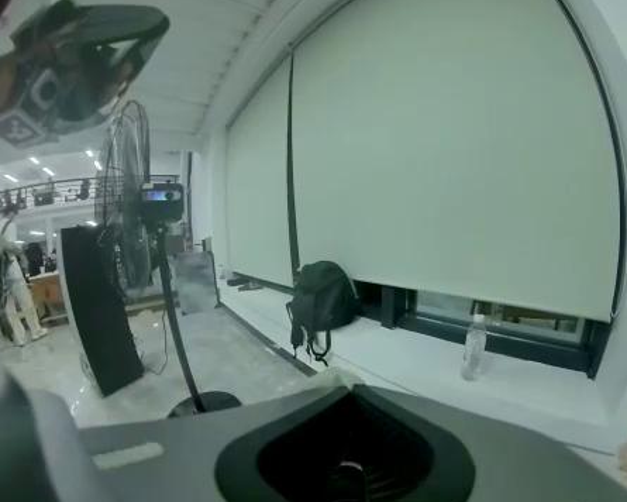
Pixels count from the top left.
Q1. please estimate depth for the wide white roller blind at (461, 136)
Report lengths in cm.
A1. 64.2 cm

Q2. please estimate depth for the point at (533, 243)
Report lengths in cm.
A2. 46.6 cm

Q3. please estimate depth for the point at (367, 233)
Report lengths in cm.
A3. 104.5 cm

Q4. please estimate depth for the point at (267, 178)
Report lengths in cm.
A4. 191.1 cm

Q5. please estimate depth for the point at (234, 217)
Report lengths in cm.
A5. 271.8 cm

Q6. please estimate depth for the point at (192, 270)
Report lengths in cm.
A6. 282.7 cm

